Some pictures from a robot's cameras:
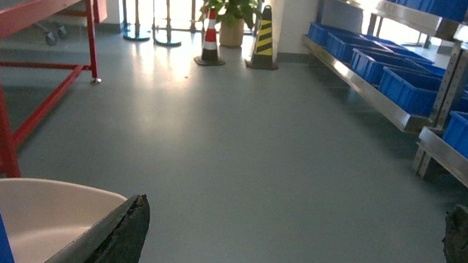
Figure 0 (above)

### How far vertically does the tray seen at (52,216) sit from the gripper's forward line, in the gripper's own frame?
Down by 0.153 m

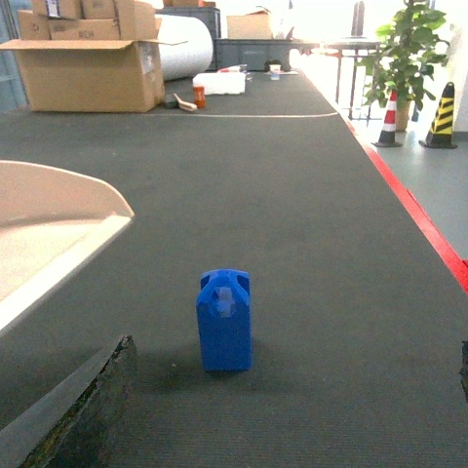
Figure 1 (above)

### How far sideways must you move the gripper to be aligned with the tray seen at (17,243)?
Left by 0.226 m

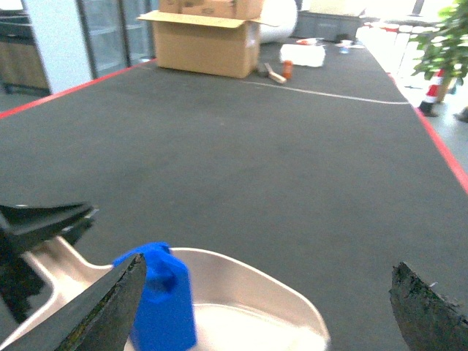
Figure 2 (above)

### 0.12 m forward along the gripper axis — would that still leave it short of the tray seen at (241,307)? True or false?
False

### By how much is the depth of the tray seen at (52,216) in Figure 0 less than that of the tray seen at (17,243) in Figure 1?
0.054 m

